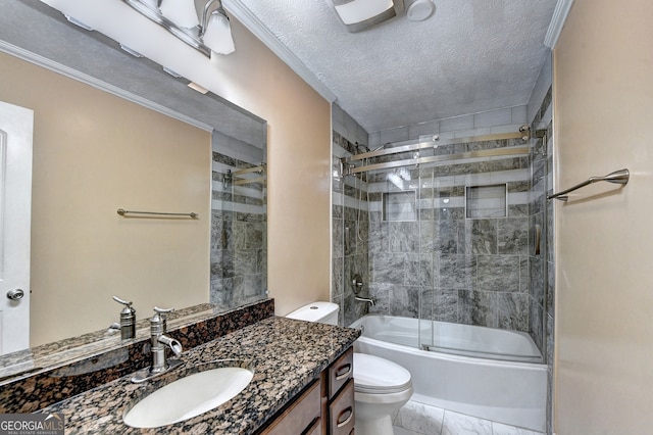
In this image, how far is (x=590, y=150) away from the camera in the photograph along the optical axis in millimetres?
1134

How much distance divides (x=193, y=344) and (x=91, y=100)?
3.08 feet

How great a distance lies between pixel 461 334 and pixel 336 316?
57.1 inches

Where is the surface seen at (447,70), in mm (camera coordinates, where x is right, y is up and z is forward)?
(854, 1035, 1976)

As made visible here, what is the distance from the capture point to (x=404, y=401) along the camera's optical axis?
1551 millimetres

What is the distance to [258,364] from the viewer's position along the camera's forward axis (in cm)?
97

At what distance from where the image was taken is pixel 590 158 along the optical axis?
3.72 ft

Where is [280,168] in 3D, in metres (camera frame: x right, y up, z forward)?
(-0.28, 0.30, 1.71)

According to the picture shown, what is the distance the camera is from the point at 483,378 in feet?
6.29

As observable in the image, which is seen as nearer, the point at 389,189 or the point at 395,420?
the point at 395,420

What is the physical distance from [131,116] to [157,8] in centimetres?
46

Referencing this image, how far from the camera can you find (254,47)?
1.55 meters

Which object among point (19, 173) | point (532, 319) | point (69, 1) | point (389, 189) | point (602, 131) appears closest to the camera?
point (19, 173)

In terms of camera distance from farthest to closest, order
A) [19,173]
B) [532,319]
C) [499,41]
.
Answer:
[532,319] → [499,41] → [19,173]

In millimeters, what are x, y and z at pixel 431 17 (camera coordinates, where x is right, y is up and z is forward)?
(552, 1052, 1475)

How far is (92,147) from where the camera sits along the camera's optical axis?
0.88 m

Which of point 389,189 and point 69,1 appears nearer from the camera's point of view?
point 69,1

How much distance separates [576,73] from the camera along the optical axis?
128cm

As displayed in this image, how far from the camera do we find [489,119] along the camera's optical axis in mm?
2639

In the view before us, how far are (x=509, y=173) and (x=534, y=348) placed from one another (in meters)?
1.45

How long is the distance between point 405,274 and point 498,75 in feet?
6.19

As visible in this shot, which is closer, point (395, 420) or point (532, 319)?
point (395, 420)

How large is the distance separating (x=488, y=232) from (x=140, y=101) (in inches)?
108
